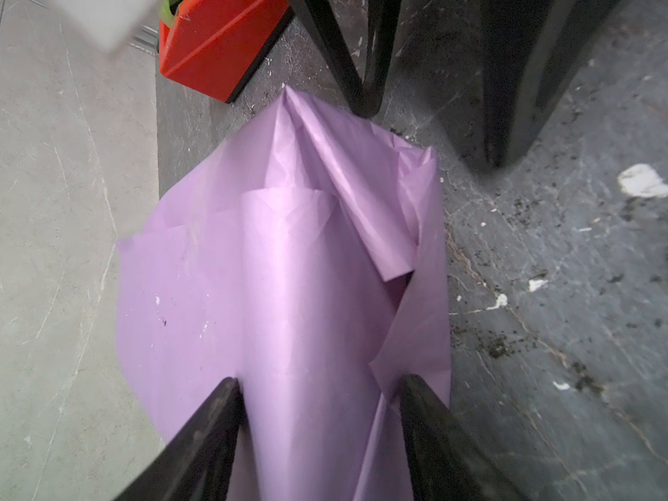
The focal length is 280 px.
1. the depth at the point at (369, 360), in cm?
8.4
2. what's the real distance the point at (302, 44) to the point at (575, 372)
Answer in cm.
22.9
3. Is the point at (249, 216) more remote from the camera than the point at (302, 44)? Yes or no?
no
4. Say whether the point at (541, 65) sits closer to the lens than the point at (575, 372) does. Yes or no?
yes
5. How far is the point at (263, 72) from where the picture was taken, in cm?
23.7
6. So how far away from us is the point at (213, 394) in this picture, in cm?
8.5
